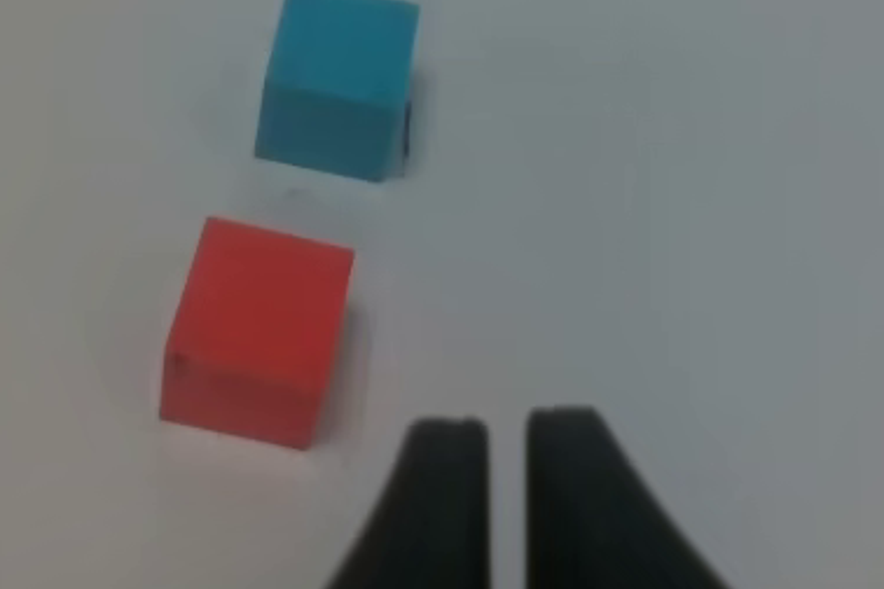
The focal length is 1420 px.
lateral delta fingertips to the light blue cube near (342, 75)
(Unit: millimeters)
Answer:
24 mm to the left
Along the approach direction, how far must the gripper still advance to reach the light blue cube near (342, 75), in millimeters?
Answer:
286 mm
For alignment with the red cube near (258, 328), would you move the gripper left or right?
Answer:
left
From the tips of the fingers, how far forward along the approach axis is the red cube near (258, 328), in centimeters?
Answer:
21.1 cm
